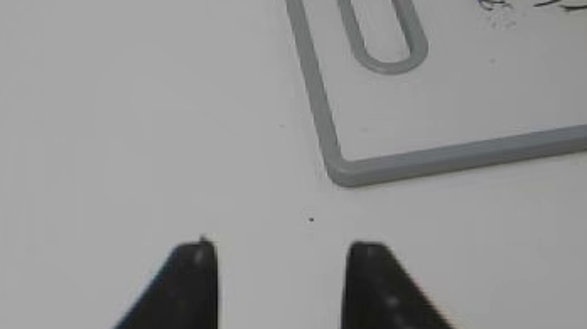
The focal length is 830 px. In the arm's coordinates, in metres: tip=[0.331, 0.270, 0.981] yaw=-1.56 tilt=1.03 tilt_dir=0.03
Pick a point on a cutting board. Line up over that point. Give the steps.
Cutting board: pixel (463, 156)
Going straight down, the gripper lands: below the picture
Offset right in the picture ≈ 0.083 m
Offset up in the picture ≈ 0.172 m
Picture right, in the arm's axes = (cos(yaw), sin(yaw)) = (cos(-1.56), sin(-1.56)) = (0.011, -1.000)
Picture up, in the arm's axes = (-sin(yaw), cos(yaw)) = (1.000, 0.011)
Move = offset right * picture right + offset up * picture up = 0.083 * (0.011, -1.000) + 0.172 * (1.000, 0.011) = (0.173, -0.081) m
New position = tip + move = (0.331, 0.270) + (0.173, -0.081) = (0.504, 0.189) m
Length of the move = sqrt(0.173^2 + (-0.081)^2) = 0.191 m
Already lined up (within 0.02 m)? 0.191 >= 0.02, so no
